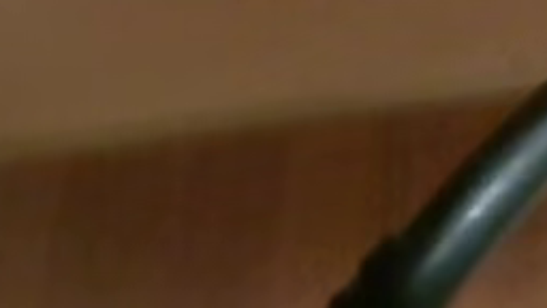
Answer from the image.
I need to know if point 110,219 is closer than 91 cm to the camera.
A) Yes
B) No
A
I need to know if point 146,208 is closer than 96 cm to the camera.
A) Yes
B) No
A
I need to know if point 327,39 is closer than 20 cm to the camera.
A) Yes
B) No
B
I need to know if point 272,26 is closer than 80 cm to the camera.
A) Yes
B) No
A
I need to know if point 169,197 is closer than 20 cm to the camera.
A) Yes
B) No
B
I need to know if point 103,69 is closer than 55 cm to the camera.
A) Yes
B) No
A
